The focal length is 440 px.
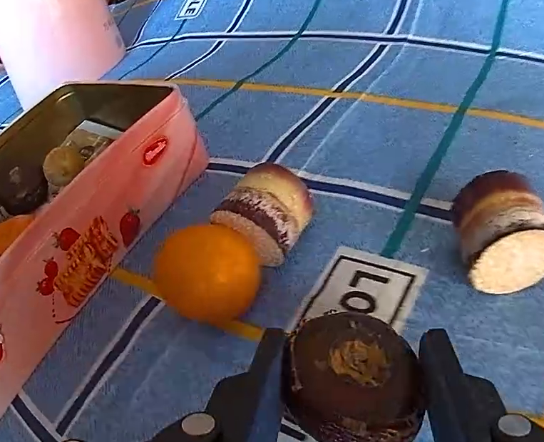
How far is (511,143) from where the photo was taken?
19.0cm

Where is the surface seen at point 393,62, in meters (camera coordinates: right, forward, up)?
(0.079, 0.273, 0.107)

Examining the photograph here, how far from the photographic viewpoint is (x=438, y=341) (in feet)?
0.33

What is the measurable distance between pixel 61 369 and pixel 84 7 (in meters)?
0.37

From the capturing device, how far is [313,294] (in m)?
0.16

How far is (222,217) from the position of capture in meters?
0.16

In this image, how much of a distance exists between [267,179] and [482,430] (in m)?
0.12

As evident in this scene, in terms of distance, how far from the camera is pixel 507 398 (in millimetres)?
111

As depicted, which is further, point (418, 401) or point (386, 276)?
point (386, 276)

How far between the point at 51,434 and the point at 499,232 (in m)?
0.18

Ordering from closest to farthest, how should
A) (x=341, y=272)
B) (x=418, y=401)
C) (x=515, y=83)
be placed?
1. (x=418, y=401)
2. (x=341, y=272)
3. (x=515, y=83)

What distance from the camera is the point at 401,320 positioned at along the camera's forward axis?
142 mm

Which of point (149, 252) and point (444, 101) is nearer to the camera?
point (149, 252)

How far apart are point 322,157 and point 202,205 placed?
64 mm

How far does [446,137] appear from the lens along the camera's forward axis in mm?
204

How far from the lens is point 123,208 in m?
0.20

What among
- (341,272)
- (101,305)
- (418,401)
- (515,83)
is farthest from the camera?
(515,83)

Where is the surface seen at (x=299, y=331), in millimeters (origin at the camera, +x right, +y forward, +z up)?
(7, 114, -29)

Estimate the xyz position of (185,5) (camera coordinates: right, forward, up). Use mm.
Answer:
(-102, 431, 232)

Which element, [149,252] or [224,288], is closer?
[224,288]

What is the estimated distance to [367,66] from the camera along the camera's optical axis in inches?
10.95

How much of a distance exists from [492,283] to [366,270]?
0.155 ft

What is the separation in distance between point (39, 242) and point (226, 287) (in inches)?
3.46
